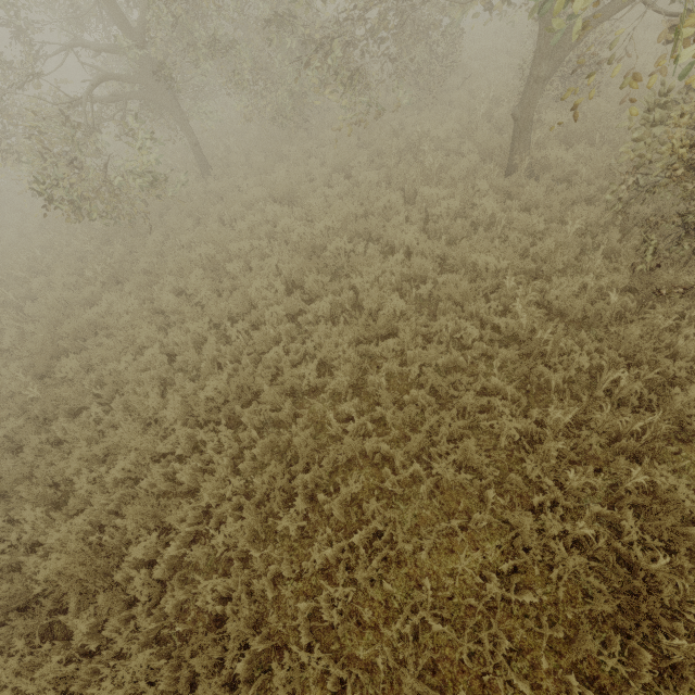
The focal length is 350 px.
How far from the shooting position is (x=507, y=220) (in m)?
7.66

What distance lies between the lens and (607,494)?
4.51m

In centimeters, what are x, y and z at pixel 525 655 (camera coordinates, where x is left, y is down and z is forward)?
(-197, 342, 386)

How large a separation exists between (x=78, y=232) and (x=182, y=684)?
40.3 ft

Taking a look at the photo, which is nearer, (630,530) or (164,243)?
(630,530)

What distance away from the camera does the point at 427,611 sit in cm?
426

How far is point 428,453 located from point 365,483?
107cm

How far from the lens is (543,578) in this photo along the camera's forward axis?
4188 millimetres

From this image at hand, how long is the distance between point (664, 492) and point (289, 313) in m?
6.81

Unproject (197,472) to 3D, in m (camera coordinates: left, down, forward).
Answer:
(2.51, 2.09, 5.79)

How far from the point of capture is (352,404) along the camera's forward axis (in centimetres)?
582

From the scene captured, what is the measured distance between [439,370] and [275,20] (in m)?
9.05

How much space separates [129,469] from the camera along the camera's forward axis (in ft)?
21.2

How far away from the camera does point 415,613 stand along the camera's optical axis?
169 inches

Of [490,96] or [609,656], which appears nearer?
[609,656]

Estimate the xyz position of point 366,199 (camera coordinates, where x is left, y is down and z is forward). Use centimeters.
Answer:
(-49, -385, 903)

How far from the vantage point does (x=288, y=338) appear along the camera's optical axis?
729cm

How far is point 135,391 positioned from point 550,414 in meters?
7.81

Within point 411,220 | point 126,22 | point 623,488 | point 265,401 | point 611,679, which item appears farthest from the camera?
point 126,22

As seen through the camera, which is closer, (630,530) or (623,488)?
(630,530)

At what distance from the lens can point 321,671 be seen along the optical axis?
13.7 ft

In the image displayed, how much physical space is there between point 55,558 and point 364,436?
17.1 ft

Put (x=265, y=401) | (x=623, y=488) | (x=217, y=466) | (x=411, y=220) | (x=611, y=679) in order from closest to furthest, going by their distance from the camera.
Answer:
(x=611, y=679) < (x=623, y=488) < (x=217, y=466) < (x=265, y=401) < (x=411, y=220)
